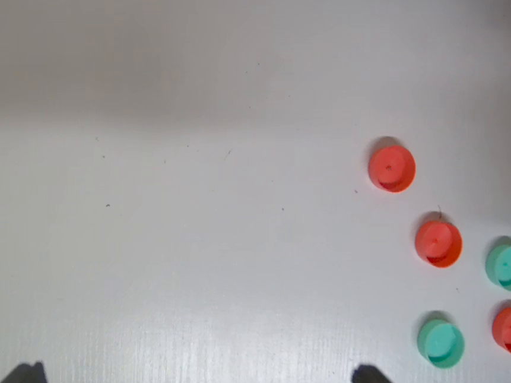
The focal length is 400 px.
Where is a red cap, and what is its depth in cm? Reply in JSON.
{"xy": [391, 162], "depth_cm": 24.2}
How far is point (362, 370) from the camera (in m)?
0.092
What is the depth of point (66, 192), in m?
0.223
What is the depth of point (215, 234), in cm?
23.3
